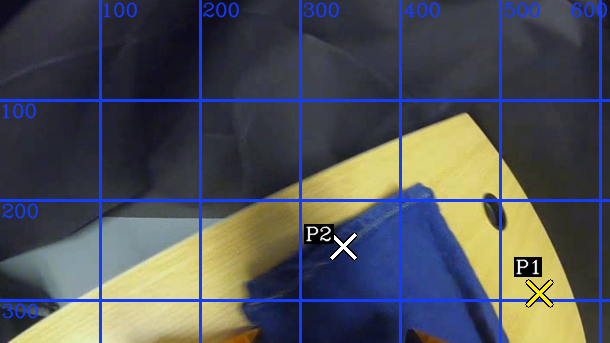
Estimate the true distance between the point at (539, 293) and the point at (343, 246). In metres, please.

0.360

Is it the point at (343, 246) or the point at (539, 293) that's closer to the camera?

point at (343, 246)

